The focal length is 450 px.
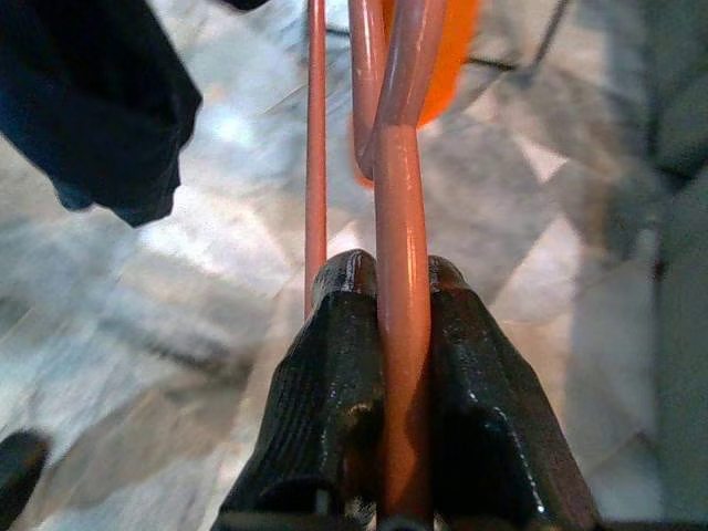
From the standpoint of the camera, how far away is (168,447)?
0.645 metres

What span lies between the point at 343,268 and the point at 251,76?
0.996 meters

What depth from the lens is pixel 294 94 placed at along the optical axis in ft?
3.154

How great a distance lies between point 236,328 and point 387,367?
0.708m

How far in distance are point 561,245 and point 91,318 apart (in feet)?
2.826

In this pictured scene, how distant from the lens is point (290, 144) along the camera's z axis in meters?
0.905

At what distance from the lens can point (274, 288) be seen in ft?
2.547

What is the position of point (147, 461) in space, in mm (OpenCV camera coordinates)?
(-297, 285, 633)

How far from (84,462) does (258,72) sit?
797mm

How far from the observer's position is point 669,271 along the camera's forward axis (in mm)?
830

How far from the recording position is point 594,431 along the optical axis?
78.4cm

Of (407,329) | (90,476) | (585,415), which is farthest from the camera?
(585,415)

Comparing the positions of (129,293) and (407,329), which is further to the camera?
(129,293)

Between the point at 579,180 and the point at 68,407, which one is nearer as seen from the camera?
the point at 68,407

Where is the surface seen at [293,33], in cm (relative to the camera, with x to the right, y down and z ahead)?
(-14.6, -53.5, 104.4)

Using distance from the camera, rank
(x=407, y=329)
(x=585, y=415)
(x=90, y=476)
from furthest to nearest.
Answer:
1. (x=585, y=415)
2. (x=90, y=476)
3. (x=407, y=329)

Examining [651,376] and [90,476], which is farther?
[651,376]

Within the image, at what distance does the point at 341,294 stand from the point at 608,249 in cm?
97.6

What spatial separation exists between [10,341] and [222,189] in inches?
16.22

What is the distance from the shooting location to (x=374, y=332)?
0.067 metres

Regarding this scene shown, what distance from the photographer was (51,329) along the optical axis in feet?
2.280

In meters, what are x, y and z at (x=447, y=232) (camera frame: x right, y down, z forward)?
(0.178, -0.055, 0.866)

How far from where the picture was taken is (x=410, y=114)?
7.8 centimetres
